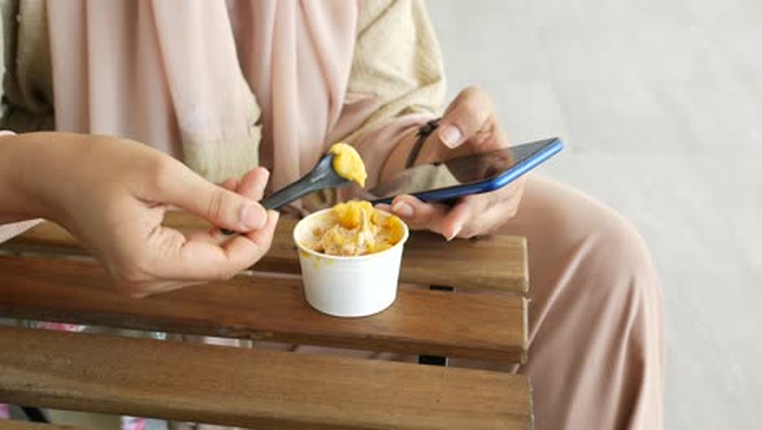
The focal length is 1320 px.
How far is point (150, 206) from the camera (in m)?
0.859
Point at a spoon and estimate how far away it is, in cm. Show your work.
Location: (305, 186)
Edges: (222, 230), (334, 170)
Size in the image = sqrt((334 - 222)**2 + (230 - 170)**2) = 127 px
Actual size ~ 9.4 cm
Distance = focal length * actual size / size in the image = 1320 * 9.4 / 127 = 97.7 cm
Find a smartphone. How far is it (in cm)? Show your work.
Location: (466, 173)
Edges: (370, 197), (562, 147)
Size in the image = sqrt((562 - 370)**2 + (197 - 147)**2) = 198 px
Actual size ~ 14.8 cm
Distance = focal length * actual size / size in the image = 1320 * 14.8 / 198 = 98.7 cm
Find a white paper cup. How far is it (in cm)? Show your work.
Location: (347, 274)
Edges: (293, 240), (394, 297)
Size in the image = sqrt((394 - 293)**2 + (297 - 240)**2) = 116 px
Actual size ~ 8.0 cm
Distance = focal length * actual size / size in the image = 1320 * 8.0 / 116 = 91.0 cm
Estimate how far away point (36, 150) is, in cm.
87.8
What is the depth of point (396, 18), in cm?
117.9
